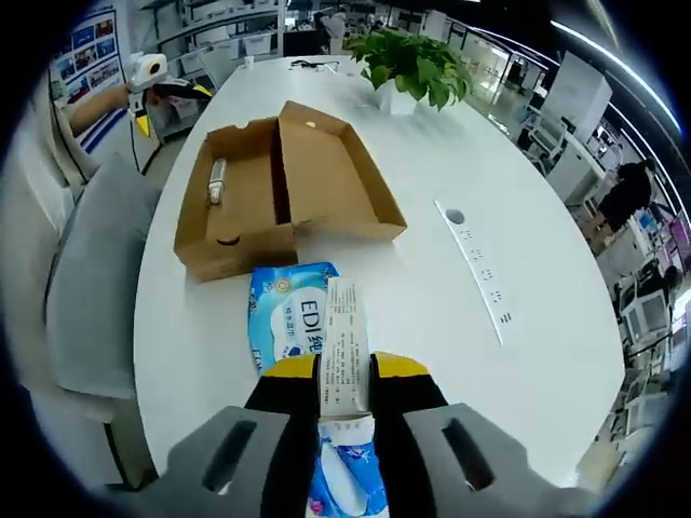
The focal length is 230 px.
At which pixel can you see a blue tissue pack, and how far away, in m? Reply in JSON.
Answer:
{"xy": [290, 323], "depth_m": 0.237}

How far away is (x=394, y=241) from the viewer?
0.353 metres

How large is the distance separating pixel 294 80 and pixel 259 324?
101.6 centimetres

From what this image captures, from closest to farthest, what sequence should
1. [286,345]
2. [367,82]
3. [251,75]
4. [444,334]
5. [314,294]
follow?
1. [286,345]
2. [314,294]
3. [444,334]
4. [367,82]
5. [251,75]

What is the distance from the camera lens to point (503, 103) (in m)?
3.148

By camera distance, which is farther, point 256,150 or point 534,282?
point 256,150

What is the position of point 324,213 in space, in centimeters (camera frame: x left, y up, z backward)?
(2.8, 5.4, -28.6)

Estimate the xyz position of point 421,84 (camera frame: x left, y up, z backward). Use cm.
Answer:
(-20.2, 45.7, -45.9)

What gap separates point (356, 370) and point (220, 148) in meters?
0.479

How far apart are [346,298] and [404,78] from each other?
0.588 m

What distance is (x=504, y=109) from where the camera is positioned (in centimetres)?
308.5

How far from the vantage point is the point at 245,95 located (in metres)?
0.668

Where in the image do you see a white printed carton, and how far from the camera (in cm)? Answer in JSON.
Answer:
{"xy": [346, 345], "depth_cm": 12.1}

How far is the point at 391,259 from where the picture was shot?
0.336 meters

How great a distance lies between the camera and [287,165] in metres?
0.299

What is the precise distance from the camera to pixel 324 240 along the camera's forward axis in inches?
13.51

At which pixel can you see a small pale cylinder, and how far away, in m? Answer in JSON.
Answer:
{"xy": [217, 180], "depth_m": 0.354}

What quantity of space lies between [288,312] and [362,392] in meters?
0.164

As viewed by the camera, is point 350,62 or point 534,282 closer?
point 534,282

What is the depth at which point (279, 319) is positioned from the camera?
9.35 inches
